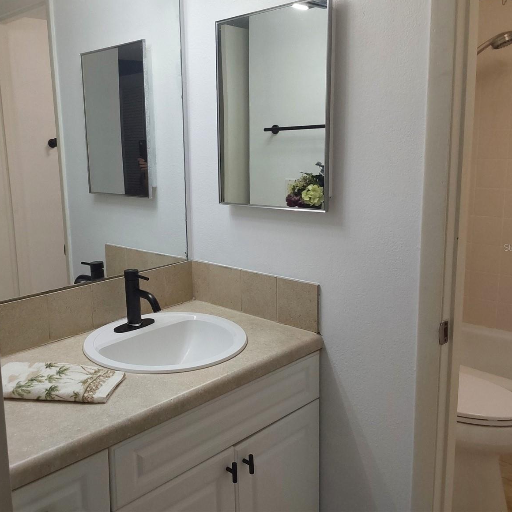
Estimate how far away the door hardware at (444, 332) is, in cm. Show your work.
Opposite edges: (443, 320), (443, 344)
Real size ≈ 6.0 cm
Size in the image = 344 − 320 = 24 px
Focal length ≈ 570 px
Distance = focal length × real size / size in the image = 570 × 6.0 / 24 = 142.5 cm
